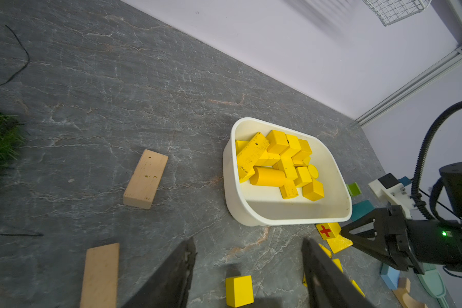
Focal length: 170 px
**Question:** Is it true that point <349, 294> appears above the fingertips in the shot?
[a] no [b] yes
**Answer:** a

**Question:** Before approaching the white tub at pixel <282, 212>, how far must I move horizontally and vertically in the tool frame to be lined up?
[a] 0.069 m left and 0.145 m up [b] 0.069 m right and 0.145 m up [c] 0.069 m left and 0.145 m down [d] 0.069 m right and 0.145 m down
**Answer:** d

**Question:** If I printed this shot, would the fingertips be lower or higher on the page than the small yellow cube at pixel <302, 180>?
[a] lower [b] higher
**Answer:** a

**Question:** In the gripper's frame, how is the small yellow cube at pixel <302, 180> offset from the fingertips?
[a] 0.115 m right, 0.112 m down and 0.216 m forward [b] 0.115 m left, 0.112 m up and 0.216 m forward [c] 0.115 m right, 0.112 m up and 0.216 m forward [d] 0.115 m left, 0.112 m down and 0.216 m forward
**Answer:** a

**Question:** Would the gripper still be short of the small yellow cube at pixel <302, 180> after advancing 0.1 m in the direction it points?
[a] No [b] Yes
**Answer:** b

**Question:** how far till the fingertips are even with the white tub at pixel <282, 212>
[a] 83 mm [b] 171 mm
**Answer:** b

